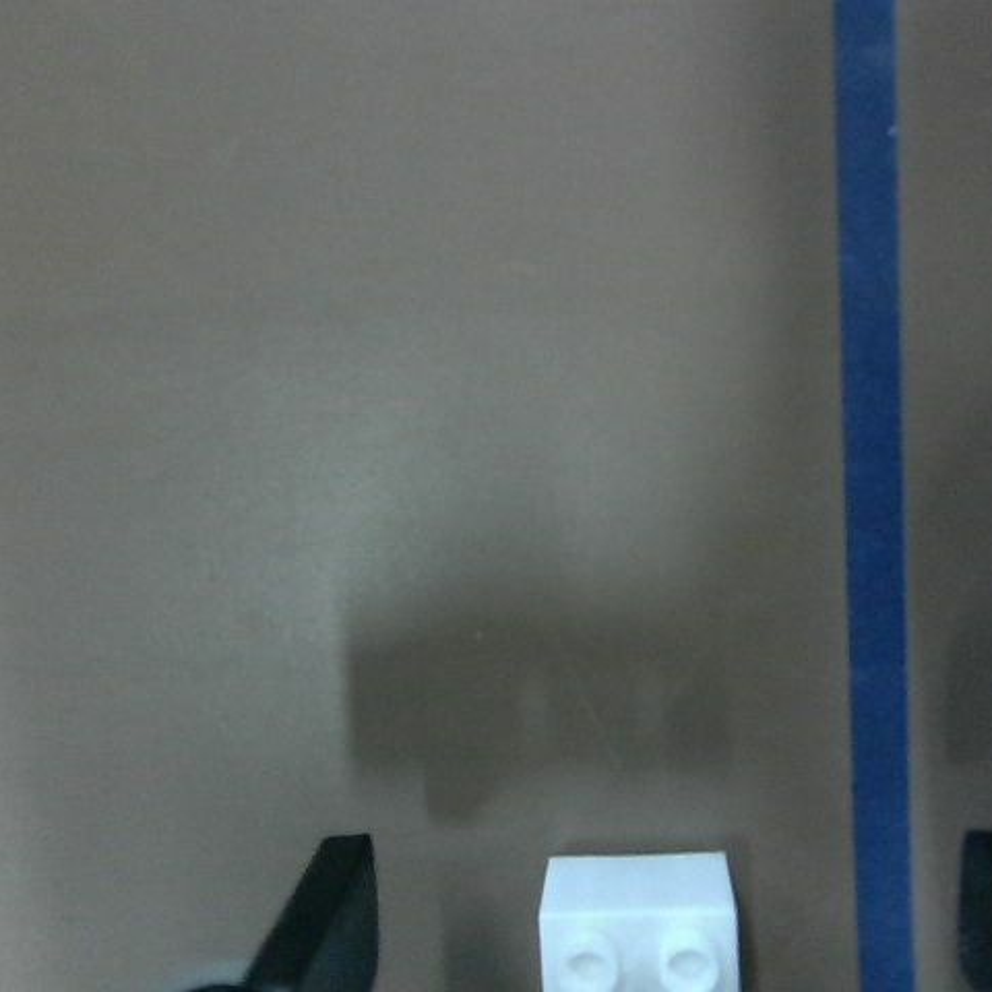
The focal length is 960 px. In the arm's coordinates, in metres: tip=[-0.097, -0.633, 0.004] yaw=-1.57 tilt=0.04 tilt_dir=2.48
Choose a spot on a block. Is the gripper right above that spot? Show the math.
Block: at (637, 918)
Spot straight below the gripper: (670, 822)
Error right in the picture: about -0.006 m
Error up in the picture: about -0.008 m
Picture right, in the arm's axes = (cos(yaw), sin(yaw)) = (cos(-1.57), sin(-1.57)) = (0.001, -1.000)
Picture up, in the arm's axes = (-sin(yaw), cos(yaw)) = (1.000, 0.001)
Move = error right * picture right + error up * picture up = -0.006 * (0.001, -1.000) + (-0.008) * (1.000, 0.001) = (-0.008, 0.006) m
Goal = tip + move = (-0.097, -0.633) + (-0.008, 0.006) = (-0.105, -0.627) m
Length of the move = sqrt((-0.008)^2 + 0.006^2) = 0.010 m
Lined up (within 0.02 m)? 0.010 < 0.02, so yes
